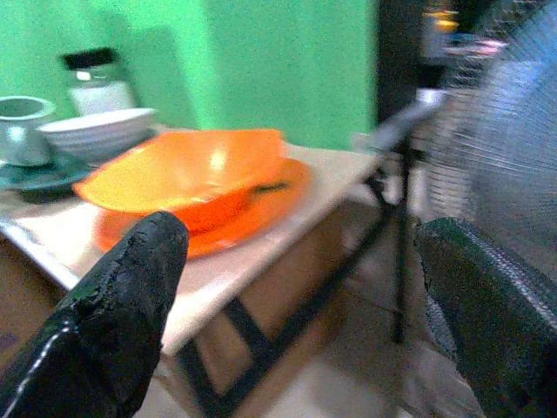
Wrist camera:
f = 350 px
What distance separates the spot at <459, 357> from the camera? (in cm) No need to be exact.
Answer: 8 centimeters
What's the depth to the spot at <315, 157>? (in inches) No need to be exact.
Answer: 18 inches
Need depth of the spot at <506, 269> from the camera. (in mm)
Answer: 67 millimeters
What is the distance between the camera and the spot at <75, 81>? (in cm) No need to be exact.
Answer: 65 centimeters
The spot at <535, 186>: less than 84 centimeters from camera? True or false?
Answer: True
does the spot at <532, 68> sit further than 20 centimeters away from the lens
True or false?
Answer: True
